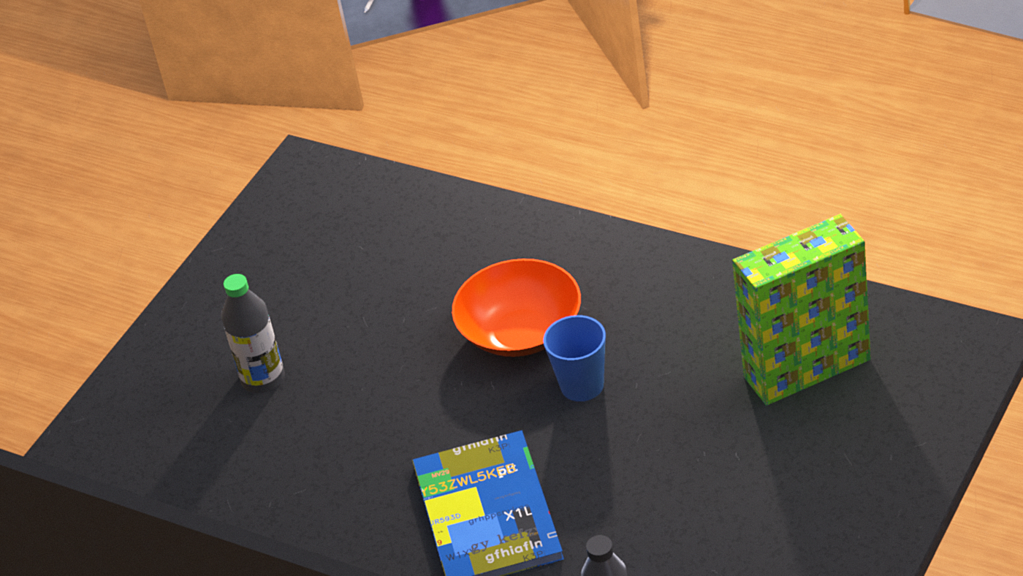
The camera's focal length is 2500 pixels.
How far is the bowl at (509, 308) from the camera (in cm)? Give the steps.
Physical size ≈ 15.5 cm
Edges: (476, 345), (552, 263)
Apparent size = √((552 − 476)² + (345 − 263)²) = 112 px
Depth = focal length × physical size / apparent size = 2500 × 15.5 / 112 = 346.0 cm
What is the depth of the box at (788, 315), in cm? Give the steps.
Physical size ≈ 17.3 cm
Edges: (739, 336), (866, 282)
Apparent size = √((866 − 739)² + (336 − 282)²) = 138 px
Depth = focal length × physical size / apparent size = 2500 × 17.3 / 138 = 313.4 cm
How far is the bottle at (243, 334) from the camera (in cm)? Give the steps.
Physical size ≈ 5.8 cm
Edges: (228, 339), (271, 327)
Apparent size = √((271 − 228)² + (339 − 327)²) = 45 px
Depth = focal length × physical size / apparent size = 2500 × 5.8 / 45 = 322.2 cm
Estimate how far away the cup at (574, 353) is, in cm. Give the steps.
Physical size ≈ 10.9 cm
Edges: (574, 316), (574, 400)
Apparent size = 400 − 316 = 84 px
Depth = focal length × physical size / apparent size = 2500 × 10.9 / 84 = 324.4 cm
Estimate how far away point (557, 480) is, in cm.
317.4
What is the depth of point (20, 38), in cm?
527.7
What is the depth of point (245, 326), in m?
3.27
